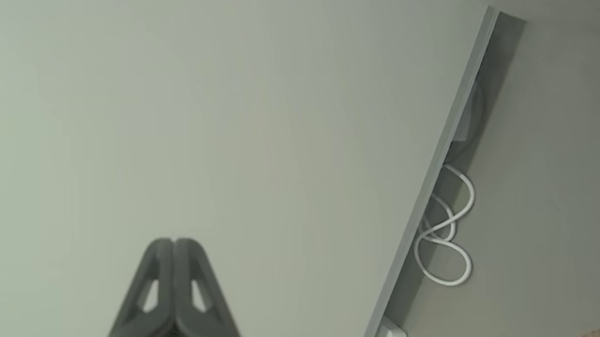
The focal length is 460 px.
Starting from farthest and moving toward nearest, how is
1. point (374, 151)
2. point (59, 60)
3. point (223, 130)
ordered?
point (374, 151) > point (223, 130) > point (59, 60)

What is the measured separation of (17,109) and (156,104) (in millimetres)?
212

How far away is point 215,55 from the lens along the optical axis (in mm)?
683

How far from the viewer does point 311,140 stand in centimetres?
76.6

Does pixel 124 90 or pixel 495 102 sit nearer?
pixel 124 90

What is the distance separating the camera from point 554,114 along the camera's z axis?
0.724 m

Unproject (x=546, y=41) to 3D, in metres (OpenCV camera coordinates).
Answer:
(0.333, -0.173, 0.759)

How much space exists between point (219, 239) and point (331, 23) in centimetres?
37.7

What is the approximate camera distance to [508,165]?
78.6 centimetres

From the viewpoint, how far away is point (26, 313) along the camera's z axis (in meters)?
0.743

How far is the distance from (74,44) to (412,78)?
504mm

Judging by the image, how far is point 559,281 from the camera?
0.663 m

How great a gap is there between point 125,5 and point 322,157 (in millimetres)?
379

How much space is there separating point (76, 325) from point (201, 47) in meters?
0.555

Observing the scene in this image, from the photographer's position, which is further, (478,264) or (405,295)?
(405,295)

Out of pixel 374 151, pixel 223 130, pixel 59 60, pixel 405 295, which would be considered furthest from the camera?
pixel 405 295

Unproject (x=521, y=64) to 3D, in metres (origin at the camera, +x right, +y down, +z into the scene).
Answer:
(0.318, -0.150, 0.796)

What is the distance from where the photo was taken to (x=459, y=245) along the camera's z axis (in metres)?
0.851

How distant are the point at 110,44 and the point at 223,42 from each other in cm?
16.3

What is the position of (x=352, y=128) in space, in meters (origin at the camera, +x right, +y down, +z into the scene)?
(0.078, -0.060, 0.777)

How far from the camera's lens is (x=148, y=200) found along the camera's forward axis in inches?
28.73

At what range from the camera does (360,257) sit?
34.09 inches

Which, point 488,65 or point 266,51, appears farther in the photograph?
point 488,65
